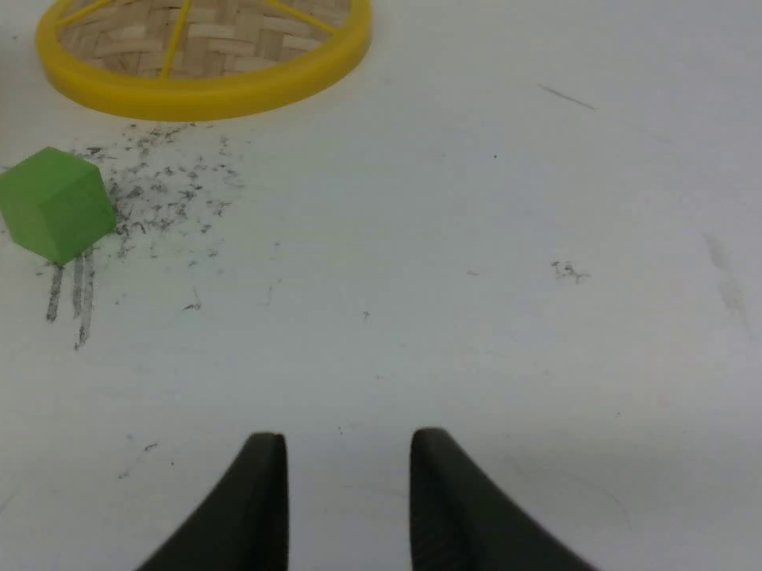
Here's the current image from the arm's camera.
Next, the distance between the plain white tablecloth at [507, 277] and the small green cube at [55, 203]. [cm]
~19.9 cm
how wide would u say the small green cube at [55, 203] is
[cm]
~5.0 cm
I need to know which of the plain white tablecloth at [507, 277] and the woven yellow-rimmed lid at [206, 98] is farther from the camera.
the woven yellow-rimmed lid
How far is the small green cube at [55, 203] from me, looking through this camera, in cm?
~31.3 cm
